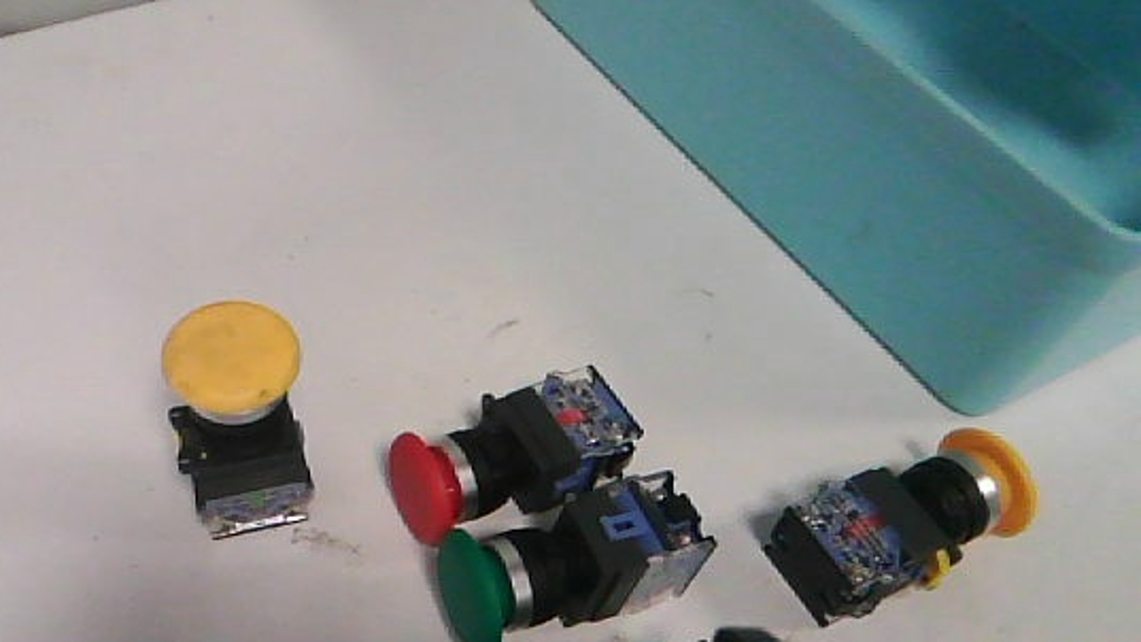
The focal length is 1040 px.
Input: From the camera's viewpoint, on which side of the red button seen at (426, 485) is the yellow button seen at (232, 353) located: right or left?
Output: left
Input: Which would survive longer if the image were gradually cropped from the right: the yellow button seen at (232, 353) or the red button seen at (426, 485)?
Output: the yellow button
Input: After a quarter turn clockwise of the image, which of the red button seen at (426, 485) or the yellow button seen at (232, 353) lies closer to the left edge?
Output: the red button
